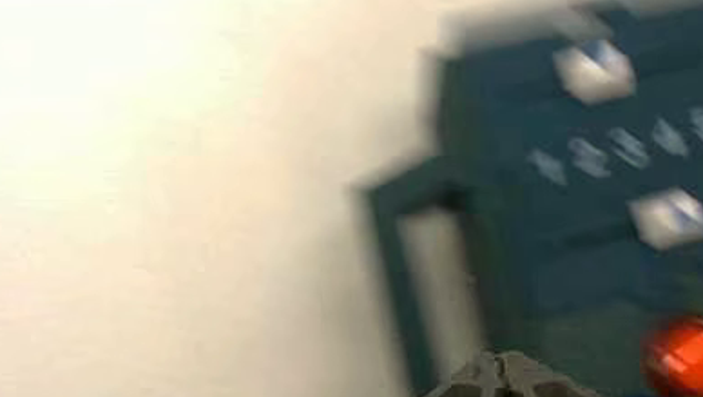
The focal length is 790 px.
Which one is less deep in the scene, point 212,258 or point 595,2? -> point 595,2
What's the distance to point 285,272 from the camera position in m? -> 0.357 metres
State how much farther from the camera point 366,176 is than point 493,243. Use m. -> 0.098 metres
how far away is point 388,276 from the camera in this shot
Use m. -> 0.267 metres
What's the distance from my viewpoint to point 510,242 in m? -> 0.266 metres
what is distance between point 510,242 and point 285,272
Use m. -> 0.125 metres
